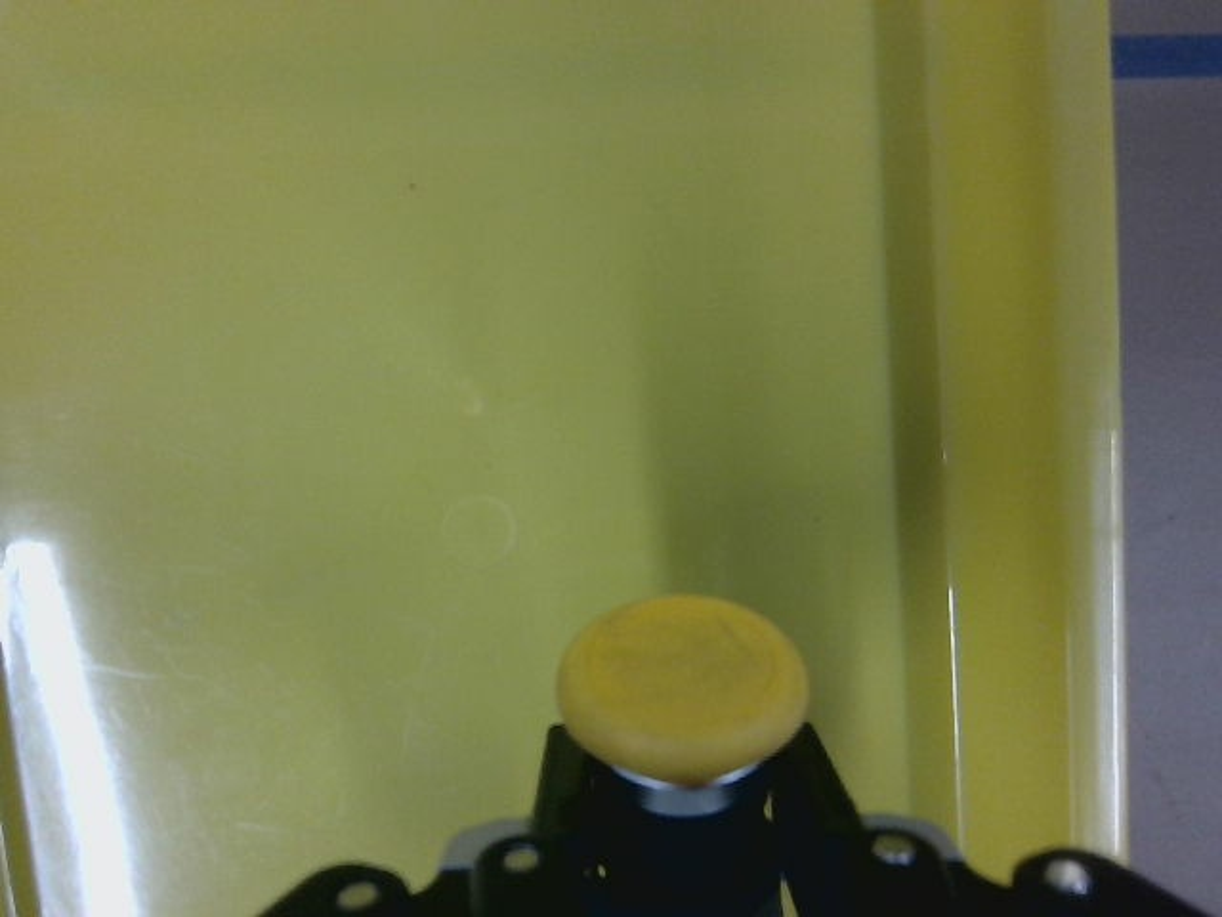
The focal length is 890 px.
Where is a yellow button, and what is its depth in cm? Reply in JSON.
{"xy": [680, 688], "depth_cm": 13.7}
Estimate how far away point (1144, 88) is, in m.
0.204
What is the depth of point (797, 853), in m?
0.126
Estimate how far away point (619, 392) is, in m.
0.196
